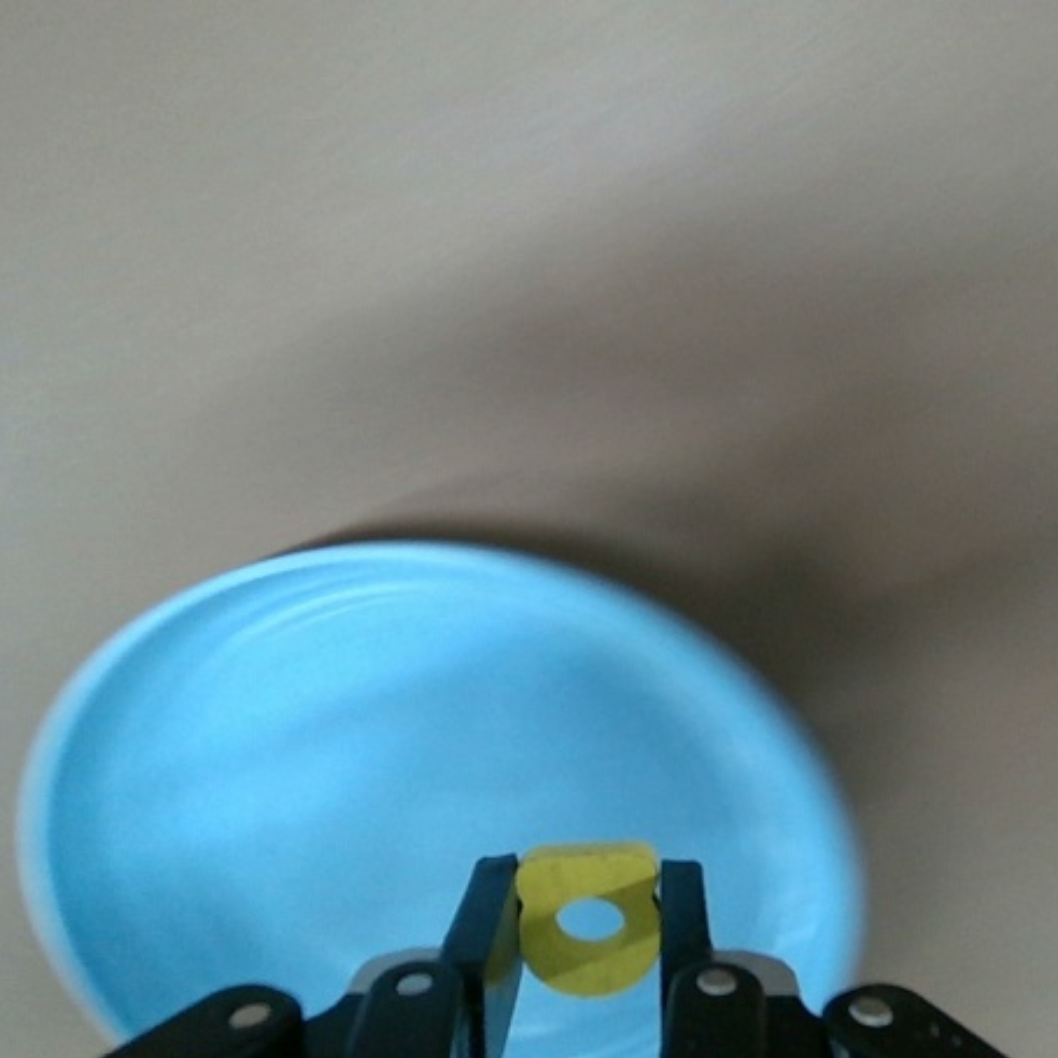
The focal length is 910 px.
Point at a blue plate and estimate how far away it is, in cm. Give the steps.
Position in the image: (271, 779)
Endpoints: (24, 800), (820, 762)
Span in pixels = √((820 - 24)² + (800 - 762)²) = 797 px
Physical span ≈ 18.1 cm
Distance = focal length · physical span / span in pixels = 910 · 18.1 / 797 = 20.7 cm
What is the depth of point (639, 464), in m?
0.20
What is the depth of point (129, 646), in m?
0.19
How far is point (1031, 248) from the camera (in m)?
0.18
